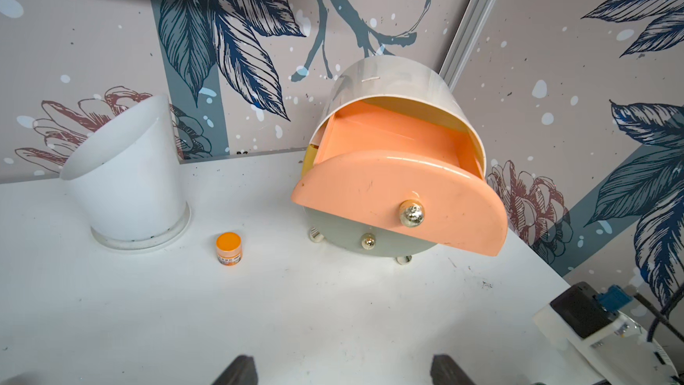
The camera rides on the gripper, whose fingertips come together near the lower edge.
Query: How much does the wrist need to advance for the fingertips to be even with the grey-green drawer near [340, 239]? (in cm)
Result: Roughly 29.3 cm.
Query: How far do I need to slide sideways to line up with the white cup? (in cm)
Result: Maybe 23.3 cm to the left.
Query: The white cup is how far from the camera? (in cm)
Result: Roughly 28.5 cm.
